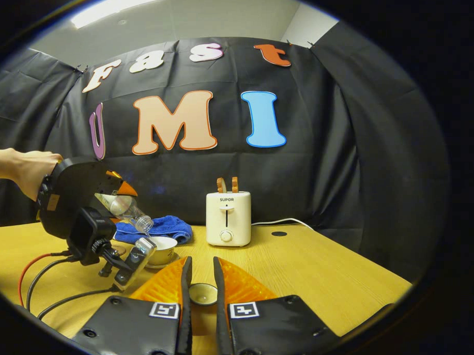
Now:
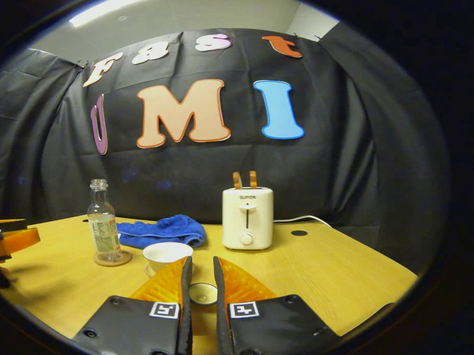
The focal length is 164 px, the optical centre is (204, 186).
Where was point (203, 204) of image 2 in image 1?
[192, 207]
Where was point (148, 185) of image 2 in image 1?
[142, 189]
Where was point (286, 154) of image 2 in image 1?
[268, 161]
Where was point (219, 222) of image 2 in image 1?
[204, 222]
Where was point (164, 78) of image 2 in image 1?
[158, 89]
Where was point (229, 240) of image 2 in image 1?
[211, 237]
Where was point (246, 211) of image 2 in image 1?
[226, 211]
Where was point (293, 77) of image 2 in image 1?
[280, 87]
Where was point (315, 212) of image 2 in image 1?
[296, 215]
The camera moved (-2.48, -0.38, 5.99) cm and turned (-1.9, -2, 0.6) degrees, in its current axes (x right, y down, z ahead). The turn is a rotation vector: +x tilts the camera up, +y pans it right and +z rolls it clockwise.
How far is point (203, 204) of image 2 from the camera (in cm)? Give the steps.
In image 1: (192, 207)
Lens distortion: small
Corrected for the turn = (192, 207) rotated by (1.9, 2, -0.6) degrees = (198, 202)
Parallax in x = 198 - 203 = -5 px, too small to triangulate
Estimated depth ≈ 64.7 cm
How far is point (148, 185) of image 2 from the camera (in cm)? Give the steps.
In image 1: (142, 189)
Lens distortion: small
Corrected for the turn = (142, 189) rotated by (1.9, 2, -0.6) degrees = (148, 184)
Parallax in y = 184 - 185 = -1 px, too small to triangulate
Estimated depth ≈ 67.2 cm
